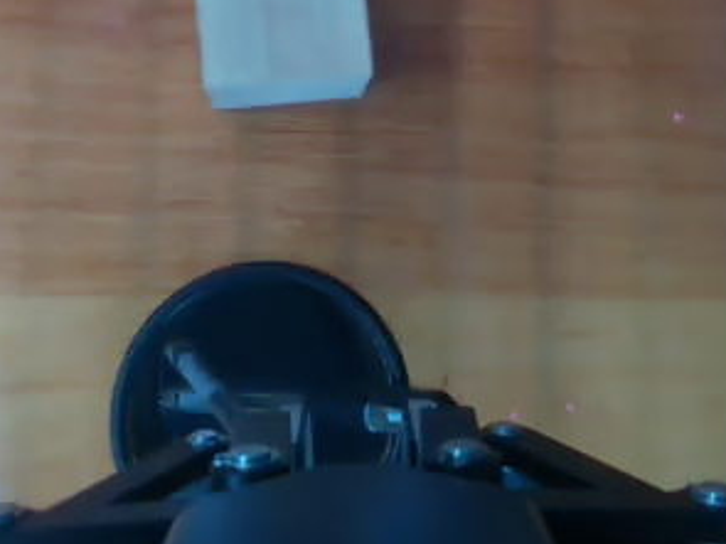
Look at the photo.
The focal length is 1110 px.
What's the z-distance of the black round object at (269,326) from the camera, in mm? 342
